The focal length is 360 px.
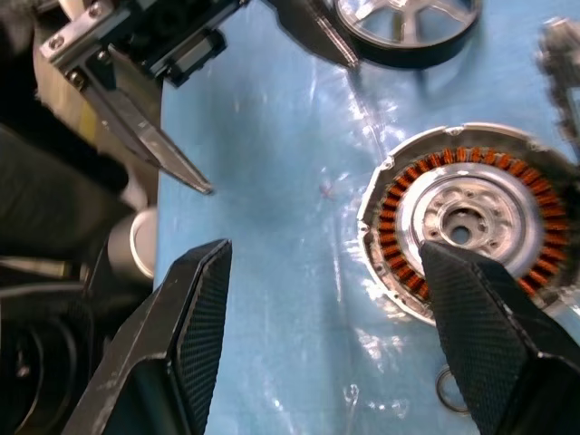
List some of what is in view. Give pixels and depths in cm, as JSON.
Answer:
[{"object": "spoked rotor", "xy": [409, 27], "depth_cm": 19.3}]

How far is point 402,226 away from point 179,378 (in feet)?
0.432

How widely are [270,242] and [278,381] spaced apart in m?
0.078

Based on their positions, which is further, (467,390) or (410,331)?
(410,331)

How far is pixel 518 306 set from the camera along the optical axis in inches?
2.64

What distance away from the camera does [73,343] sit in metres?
0.274

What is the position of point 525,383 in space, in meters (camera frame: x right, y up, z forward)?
(0.041, -0.028, 0.061)

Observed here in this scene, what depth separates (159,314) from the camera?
67mm

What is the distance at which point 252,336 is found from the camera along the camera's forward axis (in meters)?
0.205

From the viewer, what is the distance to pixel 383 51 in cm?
19.2

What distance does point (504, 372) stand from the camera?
0.213 ft

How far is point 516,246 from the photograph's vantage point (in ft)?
0.493

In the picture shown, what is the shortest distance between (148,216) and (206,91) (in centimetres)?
16.1

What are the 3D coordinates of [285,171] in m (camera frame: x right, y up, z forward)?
(-0.001, 0.030, 0.226)

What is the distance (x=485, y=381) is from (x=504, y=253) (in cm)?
9.8

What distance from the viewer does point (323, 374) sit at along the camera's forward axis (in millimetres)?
187

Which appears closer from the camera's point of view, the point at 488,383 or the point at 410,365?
the point at 488,383

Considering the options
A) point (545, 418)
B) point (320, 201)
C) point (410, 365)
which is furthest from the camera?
point (320, 201)
